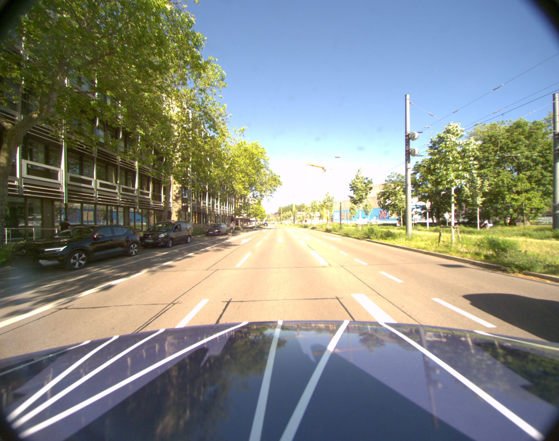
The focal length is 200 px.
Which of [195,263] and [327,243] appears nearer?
[195,263]

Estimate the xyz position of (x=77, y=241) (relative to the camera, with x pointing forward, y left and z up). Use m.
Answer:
(7.51, 7.75, -0.72)

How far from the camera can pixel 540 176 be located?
87.3ft

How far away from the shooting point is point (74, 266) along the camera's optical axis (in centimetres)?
710

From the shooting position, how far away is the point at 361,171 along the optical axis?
1823cm

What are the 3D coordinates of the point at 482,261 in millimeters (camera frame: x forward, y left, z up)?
(6637, -6841, -1307)

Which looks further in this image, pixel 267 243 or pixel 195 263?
pixel 267 243

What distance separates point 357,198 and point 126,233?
17.0 metres

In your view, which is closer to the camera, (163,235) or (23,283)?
(23,283)

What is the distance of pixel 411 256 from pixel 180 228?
14326mm

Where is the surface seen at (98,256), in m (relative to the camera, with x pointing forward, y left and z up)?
(7.99, 7.40, -1.37)

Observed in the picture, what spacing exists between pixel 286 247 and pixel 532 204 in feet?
114

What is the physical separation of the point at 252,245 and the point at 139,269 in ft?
24.4

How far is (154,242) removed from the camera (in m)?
12.3

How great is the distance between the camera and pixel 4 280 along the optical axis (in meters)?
6.42

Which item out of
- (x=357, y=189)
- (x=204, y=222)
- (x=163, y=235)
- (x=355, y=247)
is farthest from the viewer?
(x=204, y=222)

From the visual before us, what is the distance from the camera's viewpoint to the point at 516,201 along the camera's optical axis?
2765cm

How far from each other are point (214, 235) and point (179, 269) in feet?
62.0

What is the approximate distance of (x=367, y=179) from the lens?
1841 centimetres

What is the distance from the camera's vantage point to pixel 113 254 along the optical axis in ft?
28.6

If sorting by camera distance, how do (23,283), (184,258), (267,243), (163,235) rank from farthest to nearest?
(267,243) > (163,235) > (184,258) > (23,283)

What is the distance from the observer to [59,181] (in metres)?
14.3

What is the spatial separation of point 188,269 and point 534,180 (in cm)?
5003
